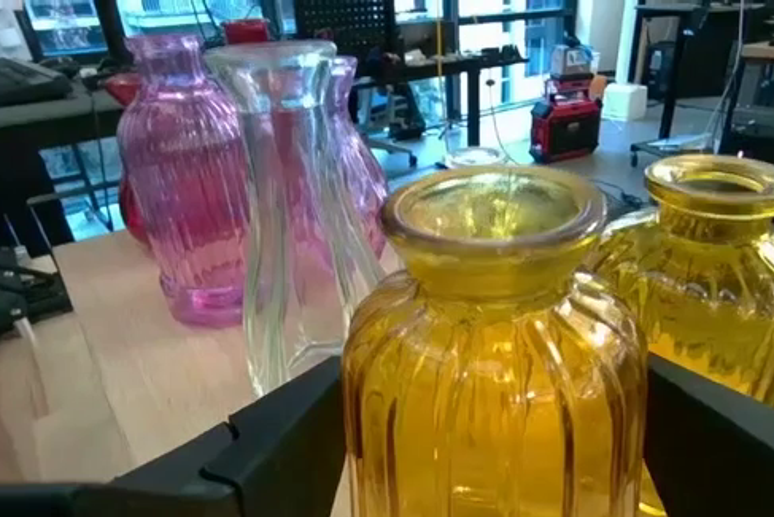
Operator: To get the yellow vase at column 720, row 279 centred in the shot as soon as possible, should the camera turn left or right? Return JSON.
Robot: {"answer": "right"}
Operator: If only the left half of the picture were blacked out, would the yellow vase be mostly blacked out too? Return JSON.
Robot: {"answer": "no"}
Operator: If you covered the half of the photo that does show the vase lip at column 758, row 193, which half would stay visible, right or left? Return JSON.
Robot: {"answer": "left"}
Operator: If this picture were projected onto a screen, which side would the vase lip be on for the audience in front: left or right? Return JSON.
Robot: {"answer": "right"}
